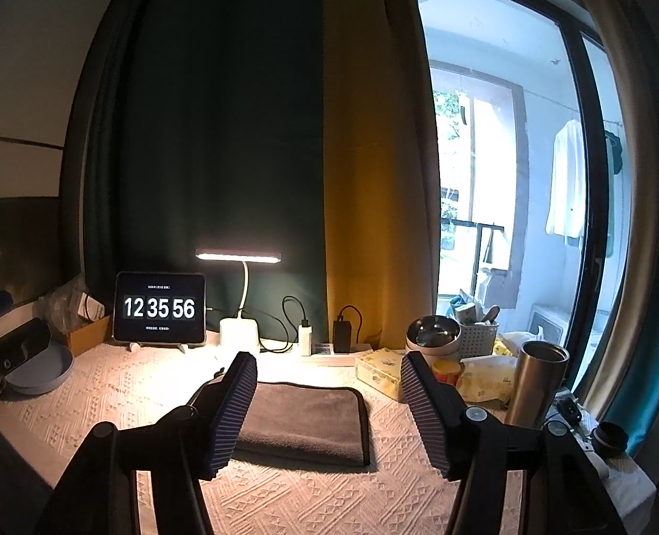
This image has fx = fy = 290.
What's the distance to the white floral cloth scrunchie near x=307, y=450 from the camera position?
The camera can't see the white floral cloth scrunchie from here.

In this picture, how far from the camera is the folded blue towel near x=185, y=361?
I don't see a folded blue towel.

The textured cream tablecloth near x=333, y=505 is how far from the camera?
~261 millimetres.

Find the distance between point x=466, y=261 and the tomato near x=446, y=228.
This image doesn't seem to have a tomato in it.

